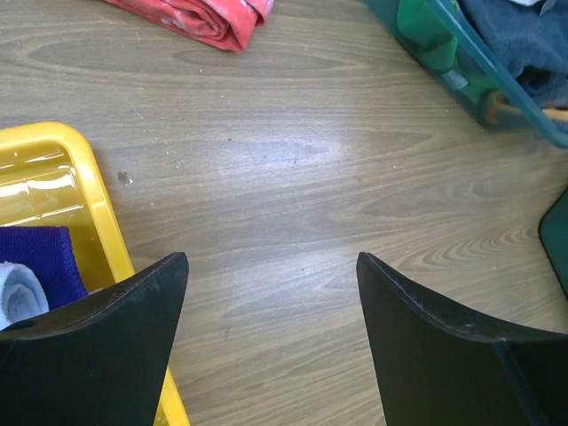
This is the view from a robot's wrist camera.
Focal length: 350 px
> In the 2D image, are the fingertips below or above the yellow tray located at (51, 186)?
Below
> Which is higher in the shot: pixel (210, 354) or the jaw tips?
The jaw tips
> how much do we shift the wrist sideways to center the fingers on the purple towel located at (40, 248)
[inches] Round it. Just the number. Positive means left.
5
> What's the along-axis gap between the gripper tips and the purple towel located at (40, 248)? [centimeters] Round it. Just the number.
3
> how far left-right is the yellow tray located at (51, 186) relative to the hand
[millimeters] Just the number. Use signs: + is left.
157
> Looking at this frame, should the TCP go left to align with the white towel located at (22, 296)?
Yes
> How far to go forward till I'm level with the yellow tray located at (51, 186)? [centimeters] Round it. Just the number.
9
